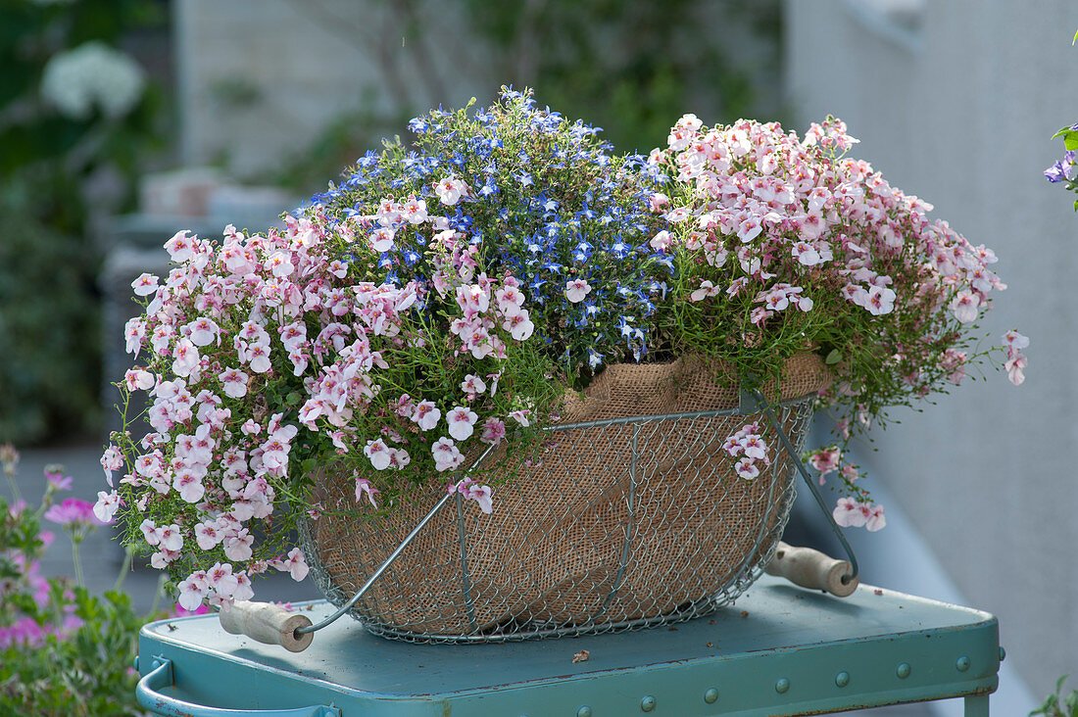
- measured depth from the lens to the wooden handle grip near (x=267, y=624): 1.5 meters
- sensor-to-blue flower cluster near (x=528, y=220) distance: 1.4 meters
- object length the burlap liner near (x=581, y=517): 0.4 meters
